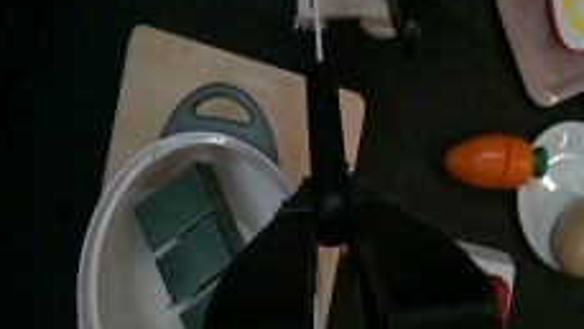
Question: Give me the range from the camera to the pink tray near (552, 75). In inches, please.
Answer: 13.5 inches.

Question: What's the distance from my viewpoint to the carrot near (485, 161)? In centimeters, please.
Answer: 31.7 centimeters.

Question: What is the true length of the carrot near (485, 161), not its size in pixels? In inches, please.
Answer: 3.2 inches.

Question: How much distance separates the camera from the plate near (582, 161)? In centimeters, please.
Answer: 34.1 centimeters.

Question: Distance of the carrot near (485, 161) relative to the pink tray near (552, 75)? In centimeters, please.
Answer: 9.1 centimeters.

